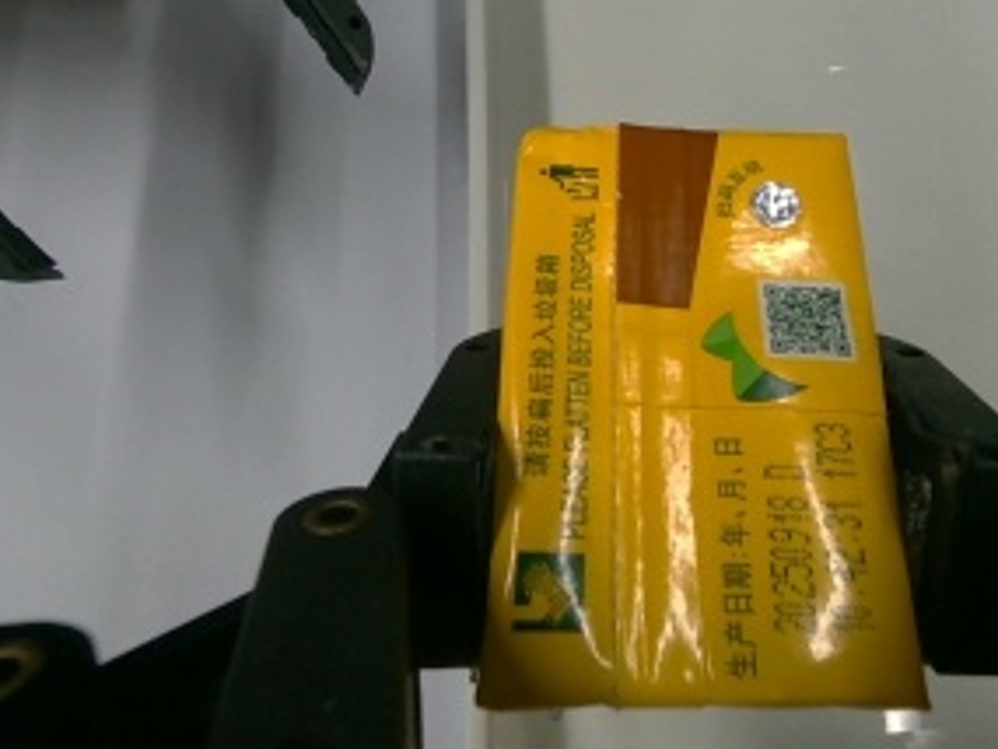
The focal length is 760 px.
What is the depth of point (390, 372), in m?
0.224
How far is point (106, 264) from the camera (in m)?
0.232
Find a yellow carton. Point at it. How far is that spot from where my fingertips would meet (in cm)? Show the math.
Where the fingertips would meet: pixel (668, 373), depth: about 11.2 cm
Yellow carton: pixel (698, 579), depth: about 7.6 cm
Ahead = object depth - fingertip depth = 7.6 - 11.2 = -3.6 cm
Right of the fingertips: about 0.0 cm
Down from the fingertips: about 1.8 cm
Total distance = sqrt(ahead^2 + right^2 + down^2) = sqrt((-3.6)^2 + 0.0^2 + 1.8^2) = 4.0 cm
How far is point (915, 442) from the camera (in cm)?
7.8
